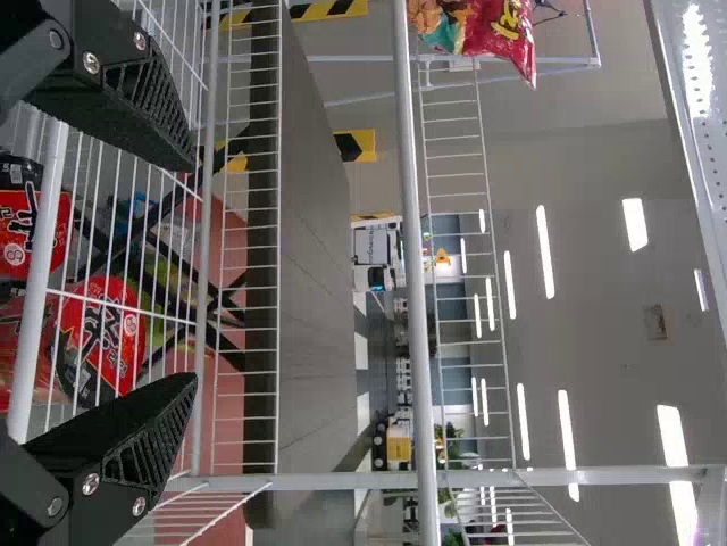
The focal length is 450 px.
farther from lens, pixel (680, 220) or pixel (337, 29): pixel (680, 220)
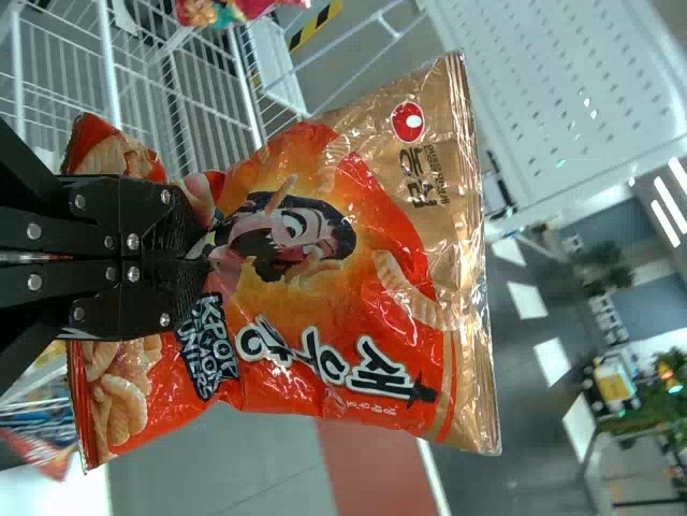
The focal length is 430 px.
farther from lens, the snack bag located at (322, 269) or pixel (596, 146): pixel (596, 146)
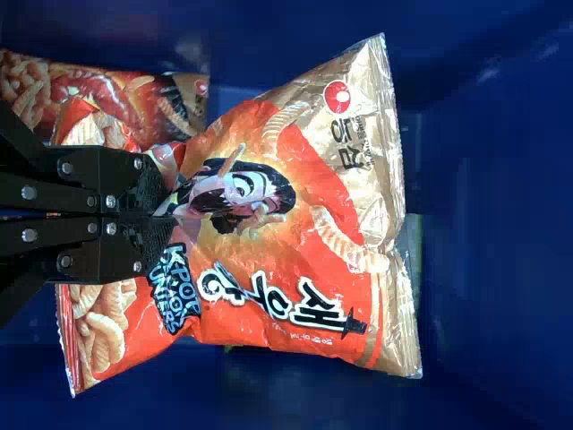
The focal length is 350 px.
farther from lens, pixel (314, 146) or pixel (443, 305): pixel (443, 305)
